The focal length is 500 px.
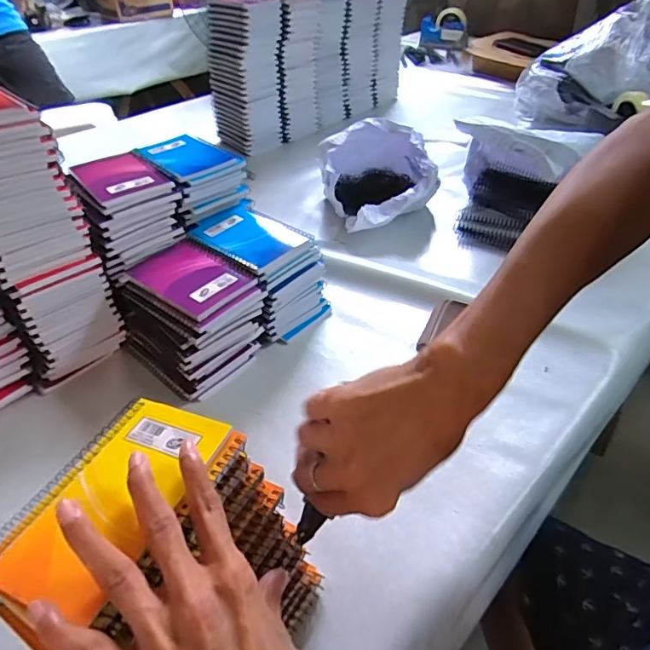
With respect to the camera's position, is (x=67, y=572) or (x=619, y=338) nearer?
(x=67, y=572)

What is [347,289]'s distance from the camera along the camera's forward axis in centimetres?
66.9

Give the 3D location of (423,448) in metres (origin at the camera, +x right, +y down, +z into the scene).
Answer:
(0.057, 0.070, 0.293)

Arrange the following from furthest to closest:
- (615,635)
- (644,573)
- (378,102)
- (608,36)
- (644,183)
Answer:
(378,102) → (608,36) → (644,573) → (615,635) → (644,183)

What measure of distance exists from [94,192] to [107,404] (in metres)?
0.24

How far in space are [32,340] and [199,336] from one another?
19.0 centimetres

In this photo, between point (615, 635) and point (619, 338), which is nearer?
point (615, 635)

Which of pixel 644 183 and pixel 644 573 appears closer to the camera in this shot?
pixel 644 183

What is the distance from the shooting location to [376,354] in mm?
594

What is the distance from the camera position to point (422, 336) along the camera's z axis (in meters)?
0.59

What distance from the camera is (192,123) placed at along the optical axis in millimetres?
1424

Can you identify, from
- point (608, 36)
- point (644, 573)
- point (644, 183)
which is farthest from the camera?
point (608, 36)

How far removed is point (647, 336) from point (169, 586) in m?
0.58

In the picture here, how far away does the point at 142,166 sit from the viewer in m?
0.61

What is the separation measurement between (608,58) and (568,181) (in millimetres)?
898

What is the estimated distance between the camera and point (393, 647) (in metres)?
0.37

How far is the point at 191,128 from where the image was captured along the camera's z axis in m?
1.44

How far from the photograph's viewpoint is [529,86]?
1.10m

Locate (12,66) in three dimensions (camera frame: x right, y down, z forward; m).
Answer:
(-1.323, -1.099, 2.074)

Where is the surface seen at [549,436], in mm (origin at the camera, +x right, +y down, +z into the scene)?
(214, 104, 482)

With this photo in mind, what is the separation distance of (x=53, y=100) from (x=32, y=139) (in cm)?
223.4

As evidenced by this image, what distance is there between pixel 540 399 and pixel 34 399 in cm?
54.6

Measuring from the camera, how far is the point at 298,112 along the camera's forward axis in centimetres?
109.9
